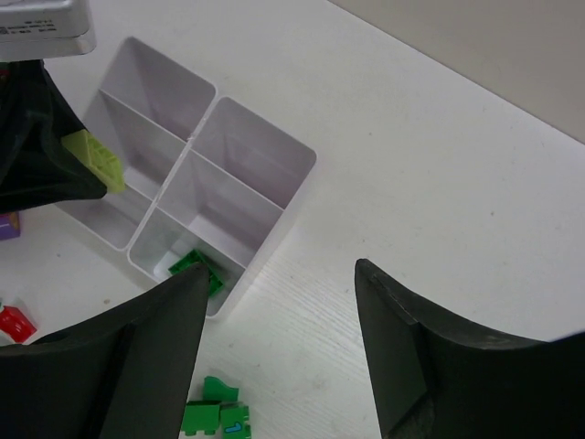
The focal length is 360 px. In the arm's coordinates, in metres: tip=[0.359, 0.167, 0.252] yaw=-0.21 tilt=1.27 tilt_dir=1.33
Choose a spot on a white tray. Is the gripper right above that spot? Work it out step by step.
White tray: pixel (216, 177)
Where the gripper would land: (265, 330)
Error right in the picture: about -0.047 m
Error up in the picture: about 0.115 m
Picture right, in the arm's axes = (cos(yaw), sin(yaw)) = (cos(-0.21), sin(-0.21)) = (0.978, -0.208)
Picture up, in the arm's axes = (-sin(yaw), cos(yaw)) = (0.208, 0.978)
Move = error right * picture right + error up * picture up = -0.047 * (0.978, -0.208) + 0.115 * (0.208, 0.978) = (-0.022, 0.122) m
Target = tip + move = (0.359, 0.167) + (-0.022, 0.122) = (0.337, 0.289) m
Distance to move = sqrt((-0.022)^2 + 0.122^2) = 0.124 m
Lined up (within 0.02 m)? 0.124 >= 0.02, so no
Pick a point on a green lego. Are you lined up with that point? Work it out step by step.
Green lego: pixel (216, 390)
Where the gripper would land: (265, 330)
Error right in the picture: about -0.043 m
Error up in the picture: about -0.054 m
Picture right, in the arm's axes = (cos(yaw), sin(yaw)) = (cos(-0.21), sin(-0.21)) = (0.978, -0.208)
Picture up, in the arm's axes = (-sin(yaw), cos(yaw)) = (0.208, 0.978)
Move = error right * picture right + error up * picture up = -0.043 * (0.978, -0.208) + (-0.054) * (0.208, 0.978) = (-0.053, -0.044) m
Target = tip + move = (0.359, 0.167) + (-0.053, -0.044) = (0.306, 0.123) m
Distance to move = sqrt((-0.053)^2 + (-0.044)^2) = 0.069 m
Lined up (within 0.02 m)? 0.069 >= 0.02, so no
